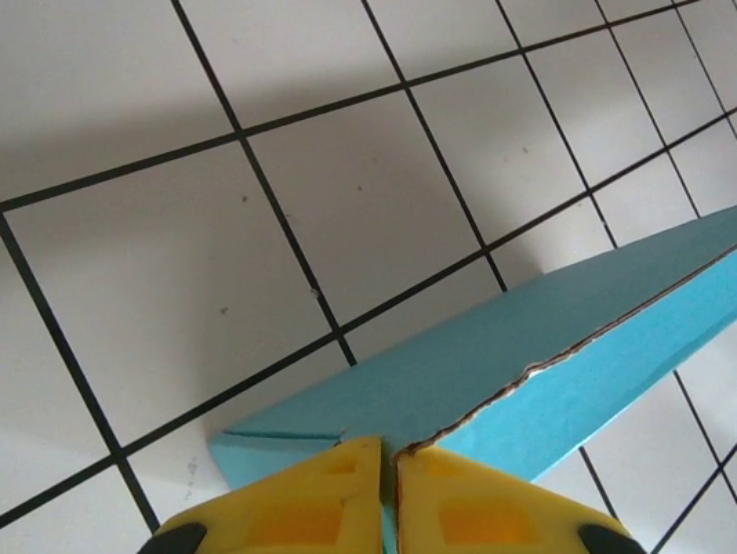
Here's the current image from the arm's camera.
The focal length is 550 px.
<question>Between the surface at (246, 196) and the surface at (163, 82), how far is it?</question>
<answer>It comes to 60 millimetres.</answer>
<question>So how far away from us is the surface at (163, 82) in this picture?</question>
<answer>Roughly 236 millimetres from the viewpoint.</answer>
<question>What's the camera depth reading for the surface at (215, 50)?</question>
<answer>Estimated at 249 millimetres.</answer>
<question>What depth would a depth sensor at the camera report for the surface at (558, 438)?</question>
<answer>Around 125 millimetres.</answer>
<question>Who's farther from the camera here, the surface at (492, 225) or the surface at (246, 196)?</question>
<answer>The surface at (492, 225) is further away.</answer>
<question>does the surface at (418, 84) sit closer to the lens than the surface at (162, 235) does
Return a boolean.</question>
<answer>False</answer>
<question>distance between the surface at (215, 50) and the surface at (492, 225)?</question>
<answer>approx 167 millimetres</answer>
